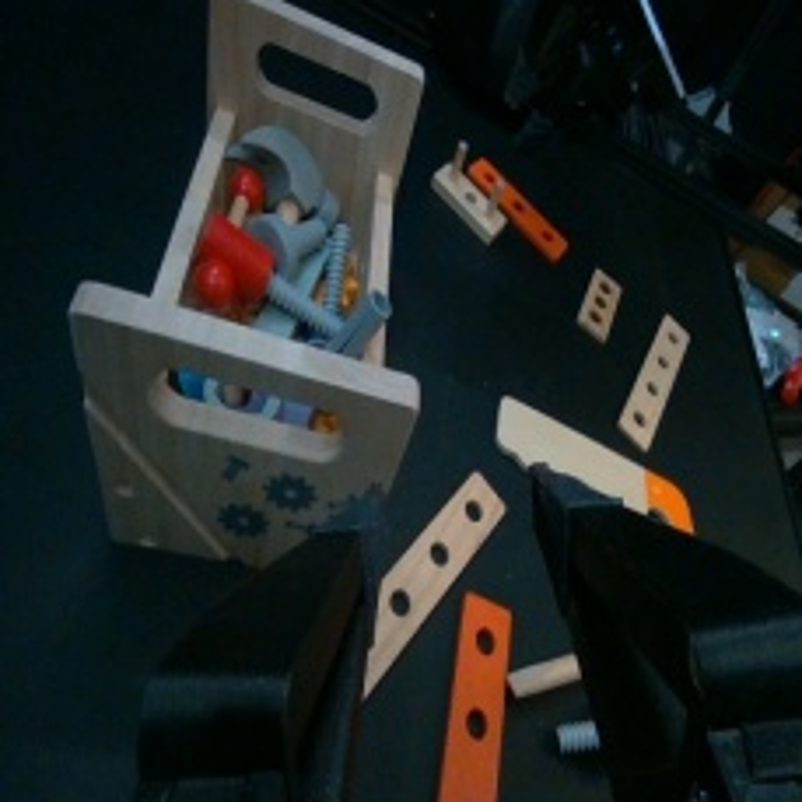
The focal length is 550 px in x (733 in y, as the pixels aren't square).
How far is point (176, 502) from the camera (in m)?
0.267
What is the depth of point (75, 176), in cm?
37.4
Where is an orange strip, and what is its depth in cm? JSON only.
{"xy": [471, 761], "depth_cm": 30.7}
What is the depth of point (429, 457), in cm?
38.8
